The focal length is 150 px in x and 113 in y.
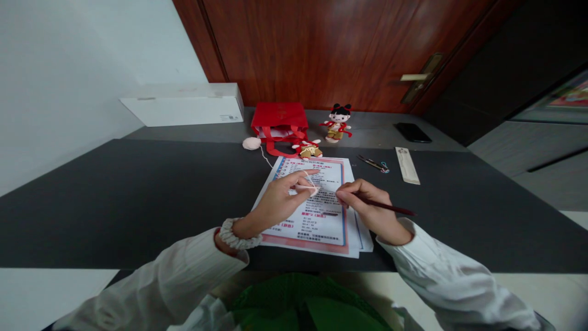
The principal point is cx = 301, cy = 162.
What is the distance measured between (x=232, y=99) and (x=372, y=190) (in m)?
0.57

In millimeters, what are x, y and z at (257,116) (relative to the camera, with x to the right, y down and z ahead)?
(-145, -200, 478)

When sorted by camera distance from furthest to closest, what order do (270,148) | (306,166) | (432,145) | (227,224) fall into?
(432,145) > (270,148) > (306,166) > (227,224)

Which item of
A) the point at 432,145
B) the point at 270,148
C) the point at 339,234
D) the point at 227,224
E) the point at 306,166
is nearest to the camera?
the point at 227,224

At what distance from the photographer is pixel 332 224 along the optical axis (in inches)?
11.15

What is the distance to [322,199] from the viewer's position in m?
0.33

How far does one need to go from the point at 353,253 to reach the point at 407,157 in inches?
15.65

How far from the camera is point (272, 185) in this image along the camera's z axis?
0.700 ft

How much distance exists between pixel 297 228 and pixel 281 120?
410mm

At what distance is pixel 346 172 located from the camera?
399 mm

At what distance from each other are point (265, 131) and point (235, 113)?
22.4 centimetres

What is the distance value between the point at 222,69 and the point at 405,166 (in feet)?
2.84

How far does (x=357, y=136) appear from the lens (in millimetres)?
571

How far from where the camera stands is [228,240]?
17.4 centimetres

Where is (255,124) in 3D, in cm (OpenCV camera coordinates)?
(-14.4, -16.2, 45.8)

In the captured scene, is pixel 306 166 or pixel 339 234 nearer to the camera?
pixel 339 234

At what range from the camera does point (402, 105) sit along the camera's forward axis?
2.440 ft

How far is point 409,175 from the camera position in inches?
15.74

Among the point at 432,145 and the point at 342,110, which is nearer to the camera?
the point at 342,110

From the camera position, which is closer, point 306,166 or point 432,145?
point 306,166

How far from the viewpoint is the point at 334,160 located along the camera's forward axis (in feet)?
1.42

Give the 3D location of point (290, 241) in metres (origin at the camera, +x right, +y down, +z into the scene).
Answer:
(-0.019, 0.182, 0.253)

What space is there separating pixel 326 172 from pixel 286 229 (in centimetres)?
20.4
